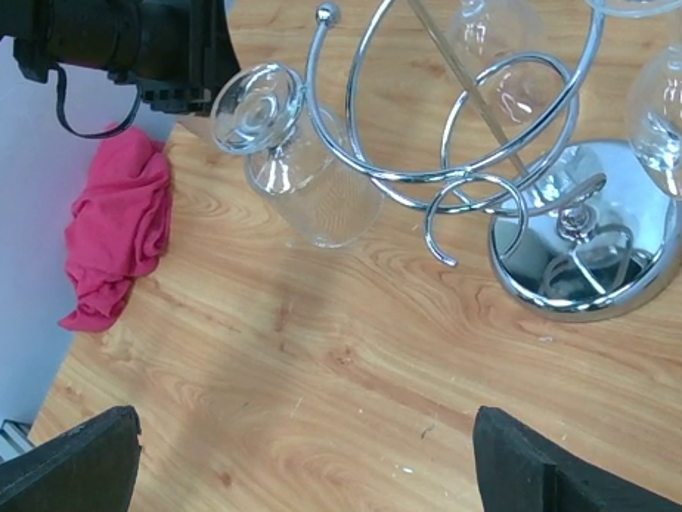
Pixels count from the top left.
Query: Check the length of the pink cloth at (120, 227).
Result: 255 millimeters
